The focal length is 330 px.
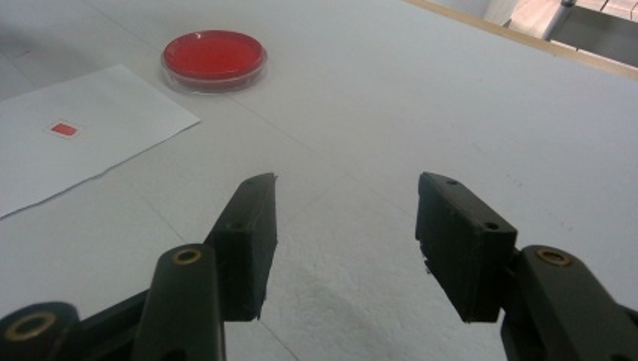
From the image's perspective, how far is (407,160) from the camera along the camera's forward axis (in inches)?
8.18

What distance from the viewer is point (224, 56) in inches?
10.02

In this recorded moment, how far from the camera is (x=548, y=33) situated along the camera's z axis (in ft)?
4.594

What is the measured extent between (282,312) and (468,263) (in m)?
0.087

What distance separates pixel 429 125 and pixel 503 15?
205.2 cm

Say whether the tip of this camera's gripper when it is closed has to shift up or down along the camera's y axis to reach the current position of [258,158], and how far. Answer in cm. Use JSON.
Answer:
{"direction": "up", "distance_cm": 1.9}

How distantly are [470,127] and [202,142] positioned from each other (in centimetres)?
18.7

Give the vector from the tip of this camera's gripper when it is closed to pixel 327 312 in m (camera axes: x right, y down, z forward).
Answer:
(-0.005, 0.049, 0.025)

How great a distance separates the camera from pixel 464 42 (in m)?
0.340

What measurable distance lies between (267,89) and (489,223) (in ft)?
0.689

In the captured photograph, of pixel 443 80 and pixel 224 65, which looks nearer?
pixel 224 65

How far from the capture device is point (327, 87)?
0.258 m

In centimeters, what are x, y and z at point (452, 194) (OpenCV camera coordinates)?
(3.4, 0.4, 8.4)

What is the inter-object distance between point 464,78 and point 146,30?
29.2 centimetres

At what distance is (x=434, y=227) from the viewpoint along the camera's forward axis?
0.090 m

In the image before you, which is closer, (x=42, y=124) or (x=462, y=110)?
(x=42, y=124)

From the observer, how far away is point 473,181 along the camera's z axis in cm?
19.9

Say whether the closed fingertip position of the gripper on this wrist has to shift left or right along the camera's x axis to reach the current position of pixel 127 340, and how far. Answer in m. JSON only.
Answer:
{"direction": "left", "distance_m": 0.043}

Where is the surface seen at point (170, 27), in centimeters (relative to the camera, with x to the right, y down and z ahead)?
(-14.0, -14.5, 30.9)

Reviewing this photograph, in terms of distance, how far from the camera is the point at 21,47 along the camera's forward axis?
10.32 inches

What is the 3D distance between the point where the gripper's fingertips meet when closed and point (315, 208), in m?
0.064

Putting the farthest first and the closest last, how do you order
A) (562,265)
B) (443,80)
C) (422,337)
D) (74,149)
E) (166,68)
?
(443,80) → (166,68) → (74,149) → (422,337) → (562,265)

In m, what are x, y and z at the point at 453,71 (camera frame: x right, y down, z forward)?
(0.123, -0.098, 0.295)

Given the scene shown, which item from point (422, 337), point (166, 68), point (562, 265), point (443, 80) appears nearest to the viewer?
point (562, 265)

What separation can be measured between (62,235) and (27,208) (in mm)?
27

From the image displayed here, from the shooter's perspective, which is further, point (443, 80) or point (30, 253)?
point (443, 80)

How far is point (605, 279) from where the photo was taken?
160mm
